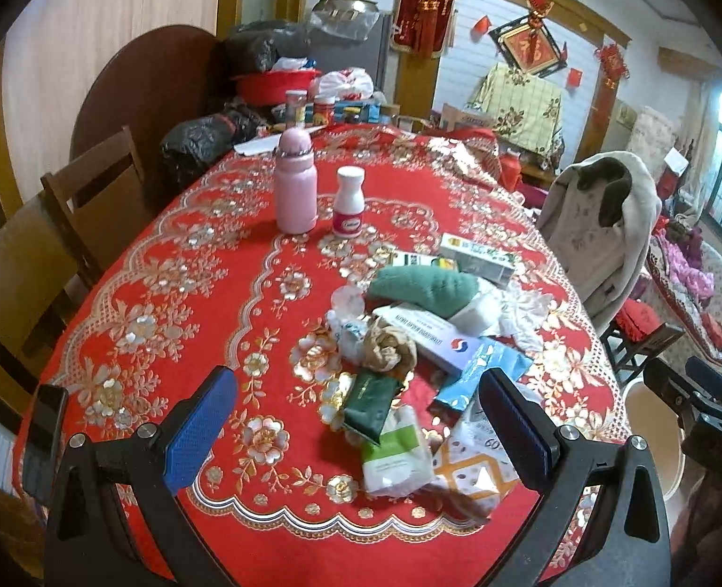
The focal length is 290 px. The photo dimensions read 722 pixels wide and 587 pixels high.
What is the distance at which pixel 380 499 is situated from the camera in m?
0.202

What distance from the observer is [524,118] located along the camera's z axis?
2.137m

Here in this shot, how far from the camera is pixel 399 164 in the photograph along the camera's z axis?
754mm

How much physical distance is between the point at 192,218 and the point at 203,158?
42.9 cm

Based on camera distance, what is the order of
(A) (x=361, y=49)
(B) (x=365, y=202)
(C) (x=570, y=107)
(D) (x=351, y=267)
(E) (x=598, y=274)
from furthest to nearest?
(C) (x=570, y=107), (A) (x=361, y=49), (E) (x=598, y=274), (B) (x=365, y=202), (D) (x=351, y=267)

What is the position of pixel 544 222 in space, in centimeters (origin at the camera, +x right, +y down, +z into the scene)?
(79.2, -30.4, 104.4)

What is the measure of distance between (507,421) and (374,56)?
210.7cm

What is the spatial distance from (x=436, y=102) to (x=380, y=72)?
96.4cm

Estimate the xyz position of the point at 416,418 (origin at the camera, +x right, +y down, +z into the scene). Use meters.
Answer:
(0.049, 0.110, 0.236)

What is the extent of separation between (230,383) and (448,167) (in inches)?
31.94

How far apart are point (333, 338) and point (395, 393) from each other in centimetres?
9.8

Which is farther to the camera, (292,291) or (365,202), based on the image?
(365,202)

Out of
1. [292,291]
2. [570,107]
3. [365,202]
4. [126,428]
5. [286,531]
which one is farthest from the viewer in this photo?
[570,107]

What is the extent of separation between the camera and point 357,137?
0.808m

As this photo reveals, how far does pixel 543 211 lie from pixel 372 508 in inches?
49.52

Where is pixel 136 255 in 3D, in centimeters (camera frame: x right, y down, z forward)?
(-39.1, -6.6, 39.2)

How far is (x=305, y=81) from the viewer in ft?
3.553

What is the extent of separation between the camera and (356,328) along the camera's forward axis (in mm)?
286

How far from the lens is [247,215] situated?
49.2cm

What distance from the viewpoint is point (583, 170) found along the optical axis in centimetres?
76.4

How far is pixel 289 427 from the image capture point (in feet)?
0.796

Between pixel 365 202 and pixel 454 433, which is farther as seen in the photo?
pixel 365 202

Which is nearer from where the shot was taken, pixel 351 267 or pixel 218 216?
pixel 351 267
